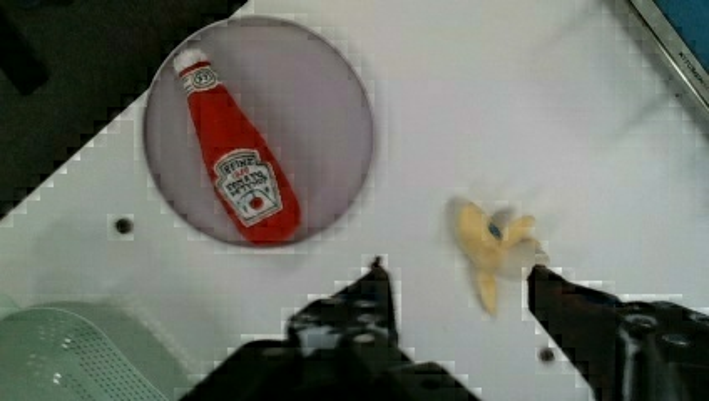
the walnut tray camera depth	walnut tray not found
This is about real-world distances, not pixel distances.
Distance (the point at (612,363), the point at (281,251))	44.3 centimetres
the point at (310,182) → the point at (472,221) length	18.1 centimetres
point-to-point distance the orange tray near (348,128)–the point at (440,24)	not in frame
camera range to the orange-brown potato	orange-brown potato not found
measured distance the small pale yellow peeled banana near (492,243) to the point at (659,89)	25.5 centimetres
